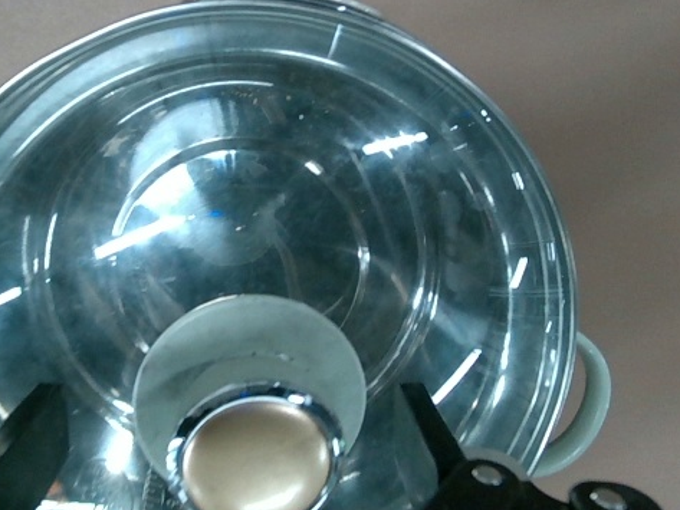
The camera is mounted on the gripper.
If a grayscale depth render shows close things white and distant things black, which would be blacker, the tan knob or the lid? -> The lid
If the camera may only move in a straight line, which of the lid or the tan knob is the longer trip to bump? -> The lid
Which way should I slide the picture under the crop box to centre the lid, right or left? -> Right
